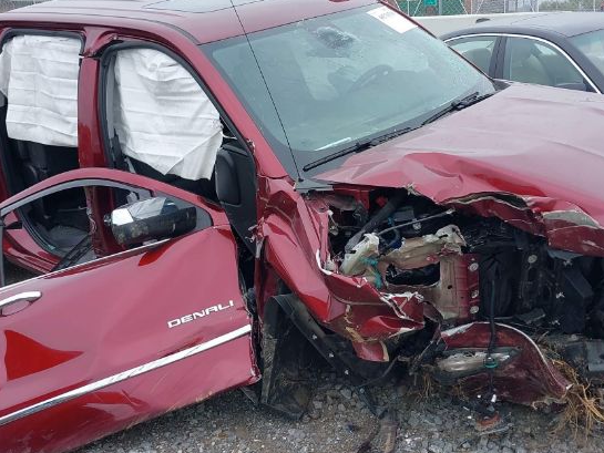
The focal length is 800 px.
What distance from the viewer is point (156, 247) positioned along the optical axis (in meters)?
3.39

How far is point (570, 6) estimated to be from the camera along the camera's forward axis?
50.6 feet

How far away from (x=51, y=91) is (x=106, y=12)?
1.79 feet

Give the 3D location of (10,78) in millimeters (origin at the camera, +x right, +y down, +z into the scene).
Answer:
(-1661, -847, 4547)

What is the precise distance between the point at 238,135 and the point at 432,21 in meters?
12.8

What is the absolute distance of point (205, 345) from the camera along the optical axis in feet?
10.6

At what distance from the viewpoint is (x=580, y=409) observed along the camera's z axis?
313 centimetres

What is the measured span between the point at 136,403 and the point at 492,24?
4.98 meters

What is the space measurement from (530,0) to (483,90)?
490 inches

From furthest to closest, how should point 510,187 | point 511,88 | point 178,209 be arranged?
point 511,88
point 178,209
point 510,187

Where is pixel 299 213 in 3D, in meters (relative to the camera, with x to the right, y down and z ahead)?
(-0.01, -0.05, 3.11)

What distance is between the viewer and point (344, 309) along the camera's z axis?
2959 millimetres

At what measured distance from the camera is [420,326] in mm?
3002

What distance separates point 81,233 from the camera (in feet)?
15.3

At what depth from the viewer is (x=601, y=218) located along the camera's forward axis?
266 centimetres

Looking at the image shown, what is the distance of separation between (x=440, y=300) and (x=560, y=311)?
0.46 m

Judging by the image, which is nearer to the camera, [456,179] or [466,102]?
[456,179]

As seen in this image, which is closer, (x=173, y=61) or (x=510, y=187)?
(x=510, y=187)

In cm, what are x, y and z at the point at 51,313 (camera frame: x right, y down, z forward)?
(-104, 36, 337)

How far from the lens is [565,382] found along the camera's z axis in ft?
9.60

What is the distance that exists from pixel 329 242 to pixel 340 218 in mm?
155

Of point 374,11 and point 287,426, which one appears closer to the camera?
point 287,426

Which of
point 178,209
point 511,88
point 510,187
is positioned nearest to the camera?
point 510,187
